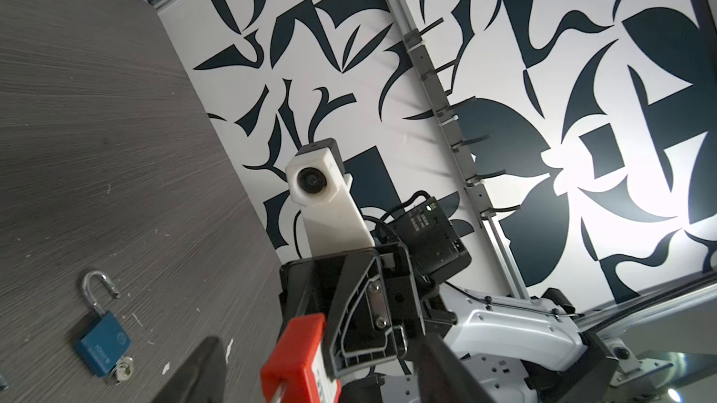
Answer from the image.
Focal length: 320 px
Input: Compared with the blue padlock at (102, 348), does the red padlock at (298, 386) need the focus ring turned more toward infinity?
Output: No.
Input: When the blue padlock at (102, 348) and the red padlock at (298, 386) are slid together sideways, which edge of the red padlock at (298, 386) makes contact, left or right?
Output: Left.
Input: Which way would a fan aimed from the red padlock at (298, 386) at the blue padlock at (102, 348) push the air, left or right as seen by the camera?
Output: Left.
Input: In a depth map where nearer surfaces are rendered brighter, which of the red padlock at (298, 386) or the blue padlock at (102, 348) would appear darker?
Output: The blue padlock.
